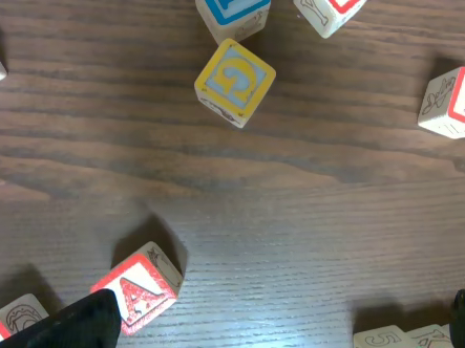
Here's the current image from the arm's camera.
To face the cube near (464, 93) head-on, the hand should translate 101 mm right and 37 mm up.
The Euclidean distance from the gripper fingertips to the block near (235, 79) is 115 mm.
Along the gripper's pointing direction, the cube near (464, 93) lies ahead of the fingertips by 122 mm.
